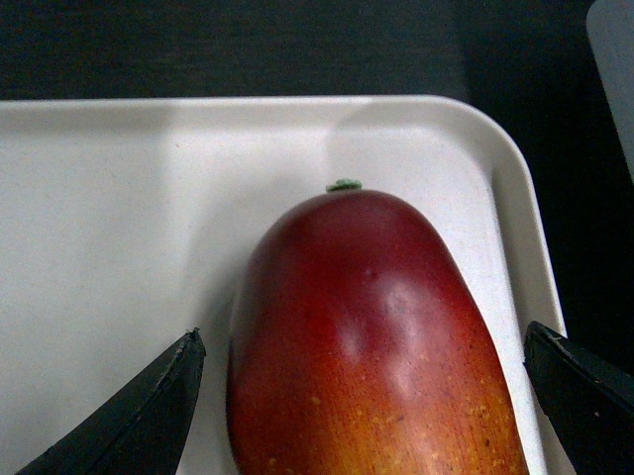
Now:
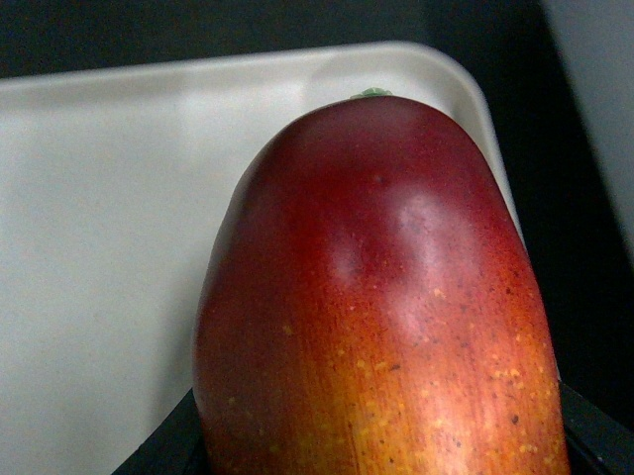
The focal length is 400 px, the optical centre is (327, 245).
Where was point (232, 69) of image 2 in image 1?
[251, 107]
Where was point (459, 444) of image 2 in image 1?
moved
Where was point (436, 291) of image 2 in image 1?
moved
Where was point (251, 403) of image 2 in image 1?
on the gripper
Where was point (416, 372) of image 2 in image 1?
moved
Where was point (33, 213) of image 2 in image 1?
[11, 257]
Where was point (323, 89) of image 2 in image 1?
[350, 136]
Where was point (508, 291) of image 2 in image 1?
moved
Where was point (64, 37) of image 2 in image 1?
[59, 50]
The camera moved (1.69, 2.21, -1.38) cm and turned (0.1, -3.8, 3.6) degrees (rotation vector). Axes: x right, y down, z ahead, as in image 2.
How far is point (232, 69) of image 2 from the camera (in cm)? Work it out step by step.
In image 1: (251, 107)
Lens distortion: small
With the camera's turn undone = (251, 107) rotated by (-0.1, 3.8, -3.6) degrees = (270, 113)
Parallax in y = 113 − 69 = 44 px
Pixels from centre = 113 − 245 = -132 px
Depth = (focal length × move down − pixels from centre × move ahead) ÷ parallax = (400 × 2.21 − (-132) × (-1.38)) ÷ 44 = (884 − 182.16) ÷ 44 = 701.84 ÷ 44 = 16.0 cm
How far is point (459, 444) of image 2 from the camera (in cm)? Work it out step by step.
In image 1: it moved, so can't triangulate
Depth ≈ 5.7 cm
